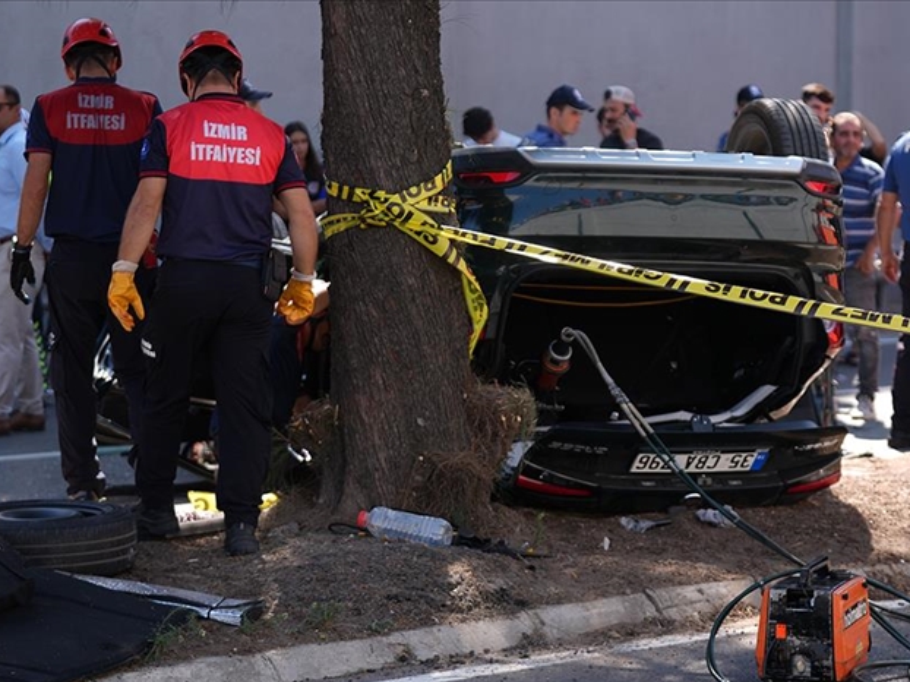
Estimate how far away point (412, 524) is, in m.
6.930
